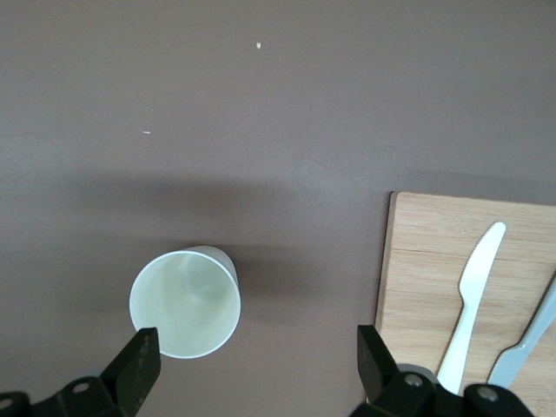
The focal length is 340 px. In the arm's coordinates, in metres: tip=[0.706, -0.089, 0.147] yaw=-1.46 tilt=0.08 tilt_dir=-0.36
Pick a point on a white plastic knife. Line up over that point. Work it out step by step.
White plastic knife: pixel (469, 287)
Where the gripper would land: (261, 267)
Offset right in the picture: about 0.188 m
Offset up in the picture: about -0.020 m
Picture right, in the arm's axes = (cos(yaw), sin(yaw)) = (cos(-1.46), sin(-1.46)) = (0.111, -0.994)
Picture up, in the arm's axes = (-sin(yaw), cos(yaw)) = (0.994, 0.111)
Move = offset right * picture right + offset up * picture up = 0.188 * (0.111, -0.994) + (-0.020) * (0.994, 0.111) = (0.001, -0.189) m
Goal = tip + move = (0.706, -0.089) + (0.001, -0.189) = (0.707, -0.278) m
Distance to move = sqrt(0.001^2 + (-0.189)^2) = 0.189 m
Lined up before the move (within 0.02 m)? 0.189 >= 0.02, so no
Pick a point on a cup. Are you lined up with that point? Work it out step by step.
Cup: pixel (184, 305)
Where the gripper would land: (261, 267)
Offset right in the picture: about -0.067 m
Offset up in the picture: about -0.029 m
Picture right, in the arm's axes = (cos(yaw), sin(yaw)) = (cos(-1.46), sin(-1.46)) = (0.111, -0.994)
Picture up, in the arm's axes = (-sin(yaw), cos(yaw)) = (0.994, 0.111)
Move = offset right * picture right + offset up * picture up = -0.067 * (0.111, -0.994) + (-0.029) * (0.994, 0.111) = (-0.036, 0.063) m
Goal = tip + move = (0.706, -0.089) + (-0.036, 0.063) = (0.670, -0.026) m
Distance to move = sqrt((-0.036)^2 + 0.063^2) = 0.073 m
Lined up (within 0.02 m)? 0.073 >= 0.02, so no
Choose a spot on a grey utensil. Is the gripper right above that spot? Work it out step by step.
Grey utensil: pixel (530, 347)
Where the gripper would land: (261, 267)
Offset right in the picture: about 0.248 m
Offset up in the picture: about -0.079 m
Picture right, in the arm's axes = (cos(yaw), sin(yaw)) = (cos(-1.46), sin(-1.46)) = (0.111, -0.994)
Picture up, in the arm's axes = (-sin(yaw), cos(yaw)) = (0.994, 0.111)
Move = offset right * picture right + offset up * picture up = 0.248 * (0.111, -0.994) + (-0.079) * (0.994, 0.111) = (-0.051, -0.255) m
Goal = tip + move = (0.706, -0.089) + (-0.051, -0.255) = (0.655, -0.344) m
Distance to move = sqrt((-0.051)^2 + (-0.255)^2) = 0.260 m
Lined up (within 0.02 m)? 0.260 >= 0.02, so no
